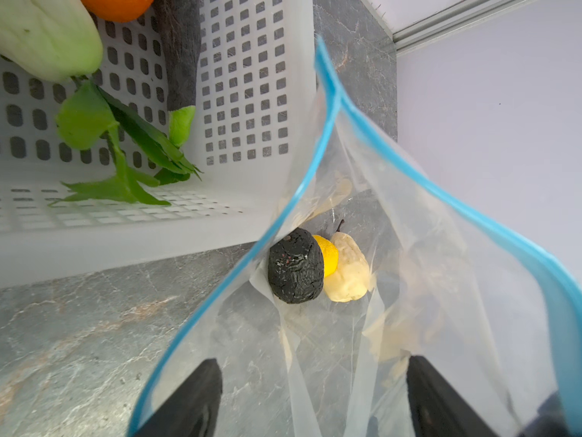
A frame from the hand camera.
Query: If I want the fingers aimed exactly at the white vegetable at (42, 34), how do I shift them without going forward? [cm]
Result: left 12.1; up 10.8
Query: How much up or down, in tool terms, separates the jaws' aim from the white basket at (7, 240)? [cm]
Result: up 5.0
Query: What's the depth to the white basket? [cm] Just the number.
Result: 7.6
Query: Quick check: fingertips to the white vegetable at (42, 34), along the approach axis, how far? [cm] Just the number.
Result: 8.3
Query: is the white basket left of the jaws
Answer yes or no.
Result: Yes
